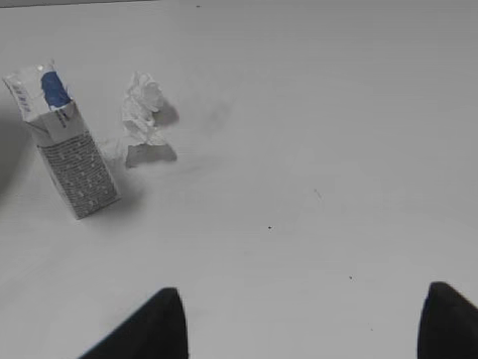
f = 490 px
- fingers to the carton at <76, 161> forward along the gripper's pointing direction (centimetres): 26.3
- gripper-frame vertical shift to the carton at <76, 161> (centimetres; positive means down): 3.9
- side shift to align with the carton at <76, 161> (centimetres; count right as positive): -16.7
